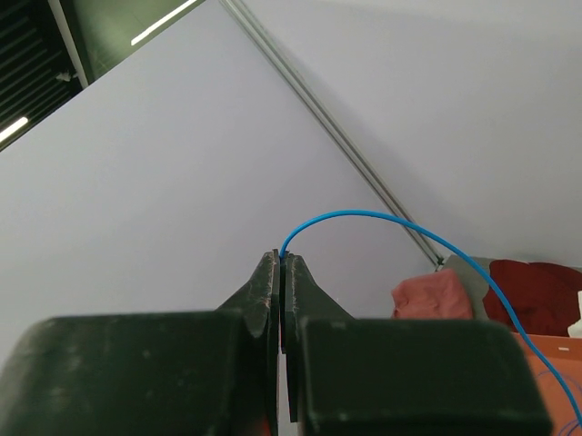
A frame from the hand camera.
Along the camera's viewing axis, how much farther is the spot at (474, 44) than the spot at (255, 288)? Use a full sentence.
Depth-wise, the spot at (474, 44) exceeds the spot at (255, 288) by 44 cm.
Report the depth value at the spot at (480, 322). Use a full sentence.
Measured from the camera, the spot at (480, 322) is 3 cm away.
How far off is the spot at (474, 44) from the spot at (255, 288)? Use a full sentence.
From the spot at (255, 288) to the spot at (474, 44) it is 59 cm.
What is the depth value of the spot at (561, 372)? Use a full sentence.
In camera coordinates, the spot at (561, 372) has a depth of 60 cm.
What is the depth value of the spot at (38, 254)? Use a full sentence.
In camera coordinates, the spot at (38, 254) has a depth of 70 cm.
